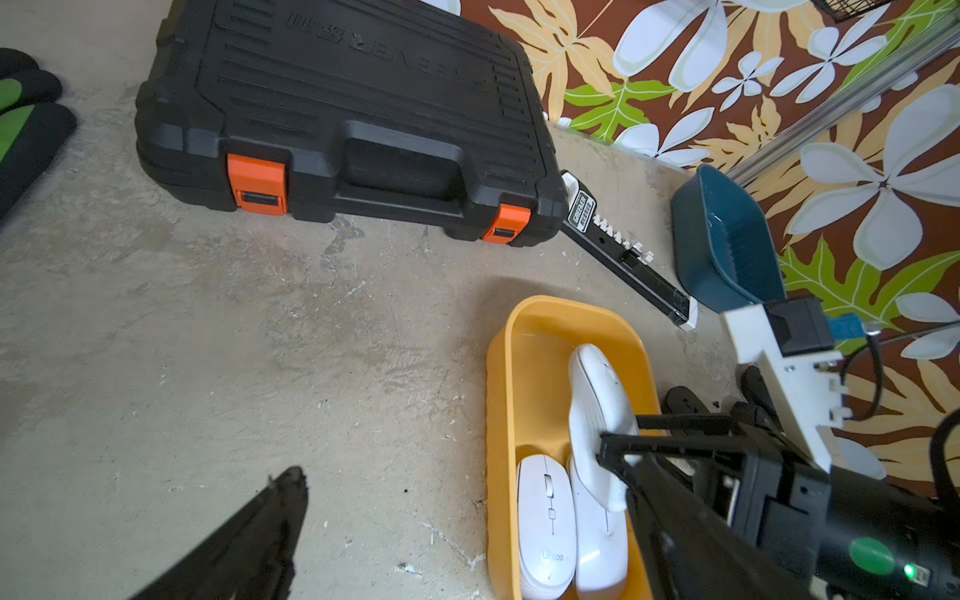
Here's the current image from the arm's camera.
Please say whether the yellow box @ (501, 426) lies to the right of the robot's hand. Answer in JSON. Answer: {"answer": true}
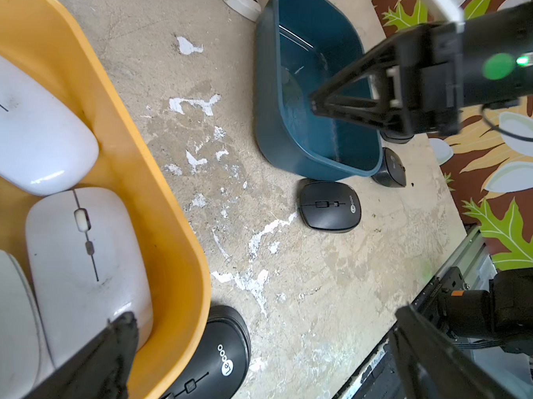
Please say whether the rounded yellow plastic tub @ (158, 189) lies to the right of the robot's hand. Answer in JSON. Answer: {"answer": false}
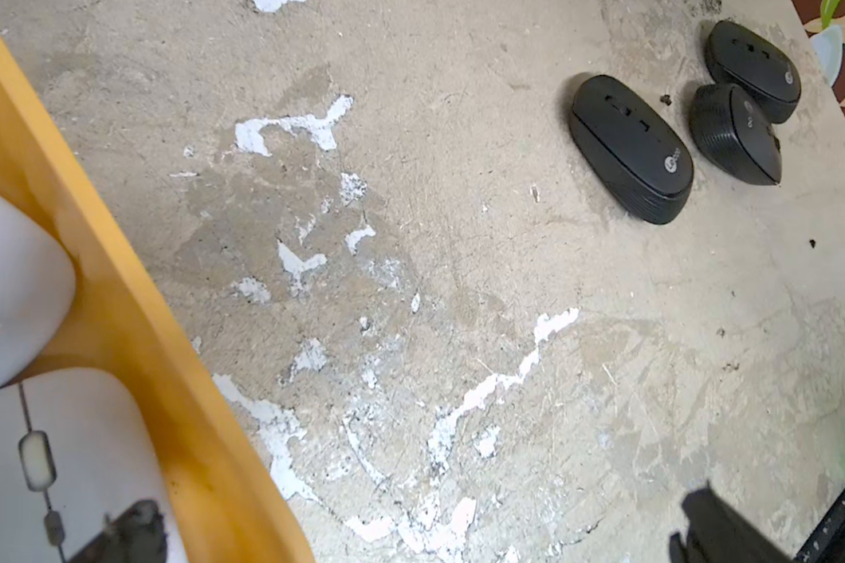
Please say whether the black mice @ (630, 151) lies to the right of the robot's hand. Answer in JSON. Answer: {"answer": true}
